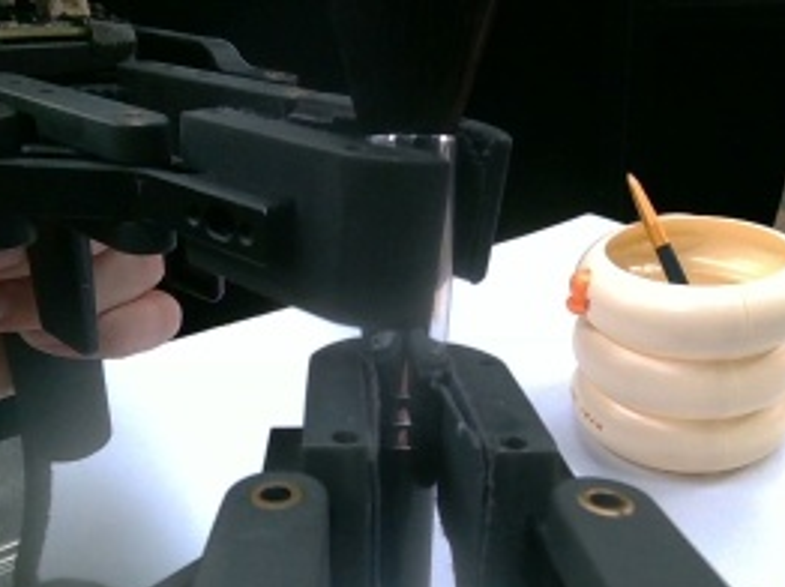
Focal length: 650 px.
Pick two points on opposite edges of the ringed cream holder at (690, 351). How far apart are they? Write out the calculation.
Real size ≈ 12.5 cm
Edge pixels: (695, 217), (695, 471)
Size in the image = 471 - 217 = 254 px
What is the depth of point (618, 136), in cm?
107.8
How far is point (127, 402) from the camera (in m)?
0.451
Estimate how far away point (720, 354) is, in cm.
26.7
